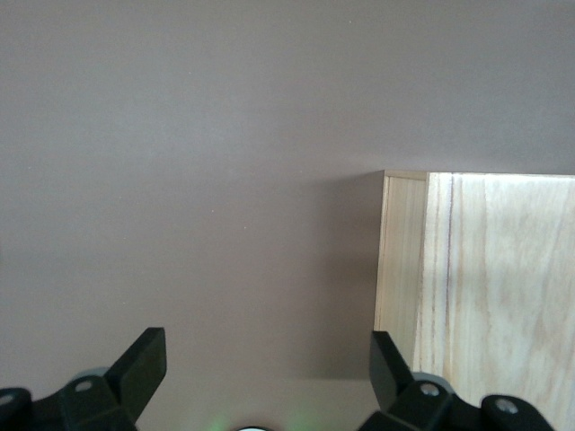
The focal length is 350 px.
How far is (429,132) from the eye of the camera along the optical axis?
0.613 meters

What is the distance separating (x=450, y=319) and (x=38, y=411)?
445 millimetres

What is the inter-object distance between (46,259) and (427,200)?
68.1 centimetres

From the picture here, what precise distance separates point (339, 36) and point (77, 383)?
2.037ft

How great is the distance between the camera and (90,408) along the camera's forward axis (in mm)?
95

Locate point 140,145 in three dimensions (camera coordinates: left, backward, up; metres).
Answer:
(0.269, -0.624, 0.132)

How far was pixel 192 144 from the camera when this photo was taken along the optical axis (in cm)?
62.2

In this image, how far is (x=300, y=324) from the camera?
668 mm

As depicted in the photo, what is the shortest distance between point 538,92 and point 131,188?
74.2cm

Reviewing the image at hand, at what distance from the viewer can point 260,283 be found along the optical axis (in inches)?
25.90

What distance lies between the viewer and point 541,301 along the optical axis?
0.436 meters

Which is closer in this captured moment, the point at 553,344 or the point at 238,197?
the point at 553,344

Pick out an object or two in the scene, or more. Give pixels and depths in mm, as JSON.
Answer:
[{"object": "box", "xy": [476, 287], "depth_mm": 434}]

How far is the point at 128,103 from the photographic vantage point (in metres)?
0.613

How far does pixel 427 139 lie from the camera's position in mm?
615

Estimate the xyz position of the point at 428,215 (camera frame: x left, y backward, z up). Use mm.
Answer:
(-167, -421, 5)

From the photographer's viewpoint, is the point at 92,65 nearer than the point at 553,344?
No
